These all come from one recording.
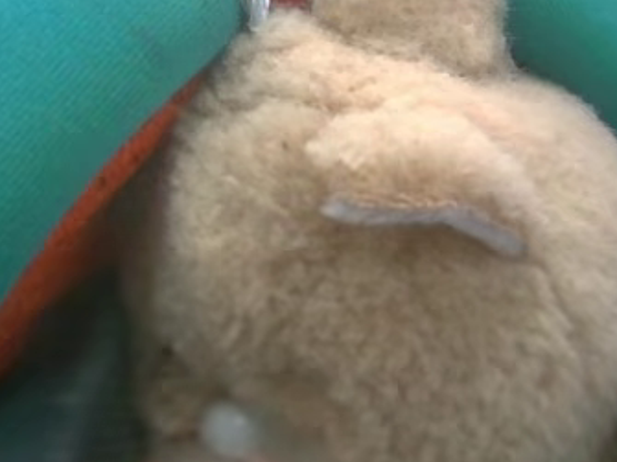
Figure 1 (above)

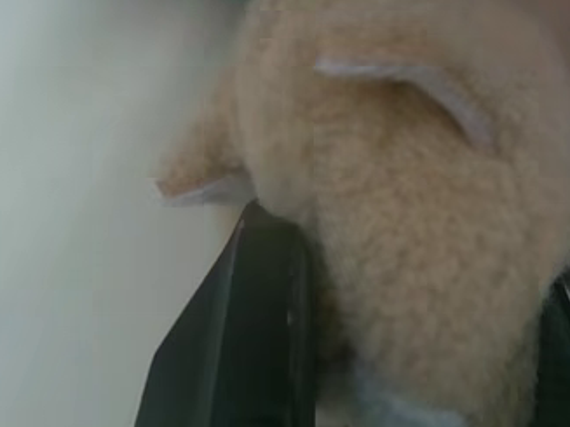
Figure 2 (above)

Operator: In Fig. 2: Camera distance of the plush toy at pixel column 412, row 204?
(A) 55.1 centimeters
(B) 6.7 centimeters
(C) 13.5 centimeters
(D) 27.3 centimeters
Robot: B
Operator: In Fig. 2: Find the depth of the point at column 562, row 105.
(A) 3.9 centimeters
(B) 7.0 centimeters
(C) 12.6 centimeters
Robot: B
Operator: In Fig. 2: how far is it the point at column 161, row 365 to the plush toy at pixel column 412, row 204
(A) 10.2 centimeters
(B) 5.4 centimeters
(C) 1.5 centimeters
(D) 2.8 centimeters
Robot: D
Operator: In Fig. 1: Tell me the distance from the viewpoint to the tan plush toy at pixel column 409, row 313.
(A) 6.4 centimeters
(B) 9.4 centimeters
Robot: A
